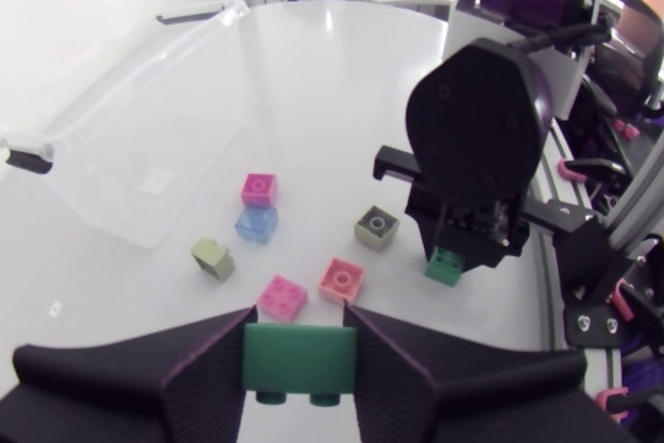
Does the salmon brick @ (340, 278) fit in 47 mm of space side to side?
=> yep
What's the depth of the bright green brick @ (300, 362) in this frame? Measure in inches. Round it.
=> I'd estimate 3 in.
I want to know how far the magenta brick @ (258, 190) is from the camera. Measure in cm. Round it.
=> The depth is 34 cm.
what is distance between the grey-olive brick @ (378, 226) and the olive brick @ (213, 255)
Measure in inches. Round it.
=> approx 6 in
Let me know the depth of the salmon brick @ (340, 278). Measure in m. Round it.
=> Approximately 0.28 m.
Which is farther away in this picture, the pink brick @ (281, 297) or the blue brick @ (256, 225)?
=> The blue brick, it's more distant.
